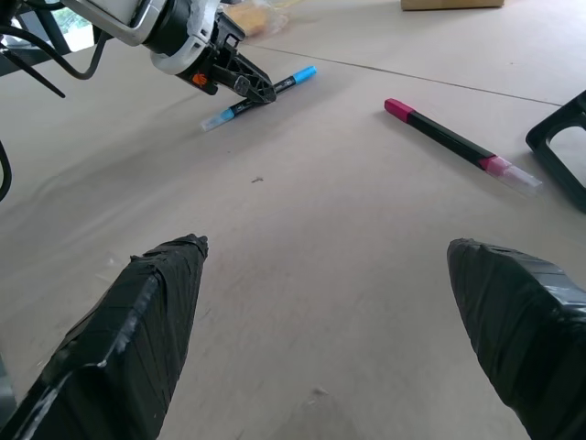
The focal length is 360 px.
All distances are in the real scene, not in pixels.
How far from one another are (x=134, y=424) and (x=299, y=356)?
109mm

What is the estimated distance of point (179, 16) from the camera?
276mm

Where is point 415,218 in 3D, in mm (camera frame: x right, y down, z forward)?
(75, -1, 213)

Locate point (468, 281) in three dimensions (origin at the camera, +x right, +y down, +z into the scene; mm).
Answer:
(45, 16, 89)

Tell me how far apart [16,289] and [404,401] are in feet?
0.751

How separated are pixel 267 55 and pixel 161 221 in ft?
1.023

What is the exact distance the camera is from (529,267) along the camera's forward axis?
2.82 inches

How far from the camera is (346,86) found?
35.9cm

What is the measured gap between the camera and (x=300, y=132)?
308 millimetres

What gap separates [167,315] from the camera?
2.85 inches

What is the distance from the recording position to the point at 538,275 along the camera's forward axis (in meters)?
0.069

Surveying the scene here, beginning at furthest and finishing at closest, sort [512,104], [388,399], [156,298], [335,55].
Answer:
1. [335,55]
2. [512,104]
3. [388,399]
4. [156,298]

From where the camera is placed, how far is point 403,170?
9.80 inches

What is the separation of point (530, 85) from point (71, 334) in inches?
14.54

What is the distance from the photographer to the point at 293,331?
17.0 centimetres

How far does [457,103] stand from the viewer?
0.303m

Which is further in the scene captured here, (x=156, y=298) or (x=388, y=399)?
(x=388, y=399)

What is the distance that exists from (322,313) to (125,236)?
5.70 inches

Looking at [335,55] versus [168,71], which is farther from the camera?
[335,55]

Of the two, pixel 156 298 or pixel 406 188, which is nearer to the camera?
pixel 156 298

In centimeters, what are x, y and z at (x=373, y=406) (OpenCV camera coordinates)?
(3.3, 7.3, 14.0)

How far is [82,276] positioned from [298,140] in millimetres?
185

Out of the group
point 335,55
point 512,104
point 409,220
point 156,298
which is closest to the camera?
point 156,298
